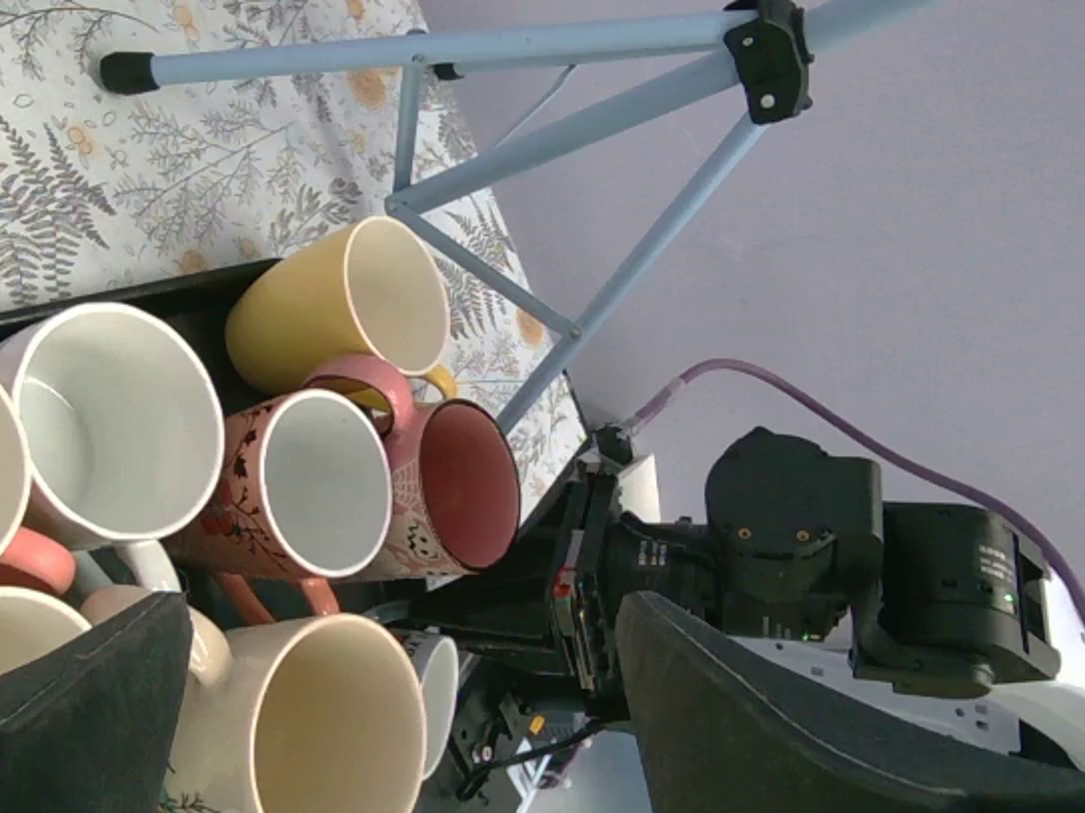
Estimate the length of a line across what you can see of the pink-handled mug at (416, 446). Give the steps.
Actual span: about 10.0 cm
Edge pixels: (397, 370), (449, 574)
Span in pixels = sqrt((449 - 397)^2 + (574 - 370)^2) = 211 px
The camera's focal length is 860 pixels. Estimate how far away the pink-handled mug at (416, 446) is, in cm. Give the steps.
Distance = focal length * actual span / span in pixels = 860 * 10.0 / 211 = 40.8 cm
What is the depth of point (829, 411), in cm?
76.0
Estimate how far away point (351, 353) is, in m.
0.409
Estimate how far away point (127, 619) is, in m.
0.123
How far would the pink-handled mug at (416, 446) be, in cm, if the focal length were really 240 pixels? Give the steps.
Distance = focal length * actual span / span in pixels = 240 * 10.0 / 211 = 11.4 cm
